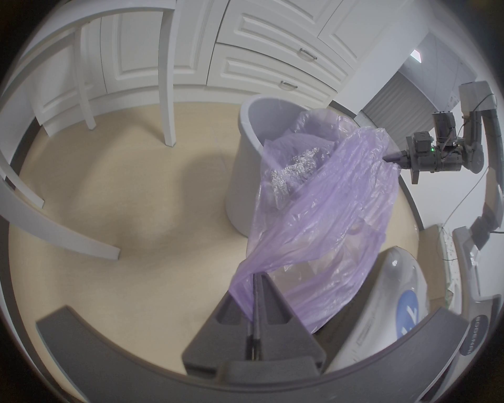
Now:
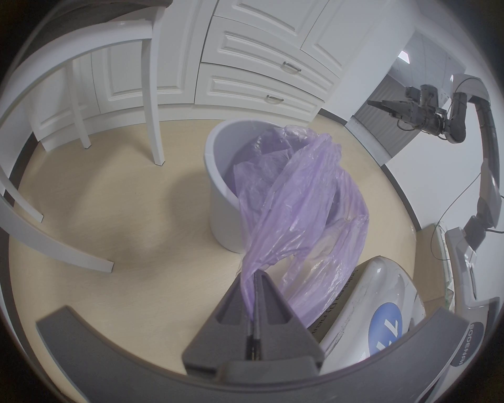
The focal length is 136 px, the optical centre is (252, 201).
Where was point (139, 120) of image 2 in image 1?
[148, 101]
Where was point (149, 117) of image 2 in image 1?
[163, 96]
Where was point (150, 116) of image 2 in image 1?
[164, 95]
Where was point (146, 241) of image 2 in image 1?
[155, 226]
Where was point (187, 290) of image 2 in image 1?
[201, 278]
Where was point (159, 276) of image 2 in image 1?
[170, 263]
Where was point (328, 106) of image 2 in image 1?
[339, 98]
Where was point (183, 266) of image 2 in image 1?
[196, 253]
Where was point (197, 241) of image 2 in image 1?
[212, 226]
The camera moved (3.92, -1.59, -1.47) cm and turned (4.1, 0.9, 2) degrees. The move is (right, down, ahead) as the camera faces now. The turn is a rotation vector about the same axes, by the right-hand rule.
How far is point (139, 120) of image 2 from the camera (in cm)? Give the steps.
Same point in image 1: (148, 101)
Lens distortion: too large to triangulate
Estimated depth ≈ 42.4 cm
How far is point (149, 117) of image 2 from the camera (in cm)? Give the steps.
Same point in image 1: (163, 96)
Lens distortion: too large to triangulate
Estimated depth ≈ 24.4 cm
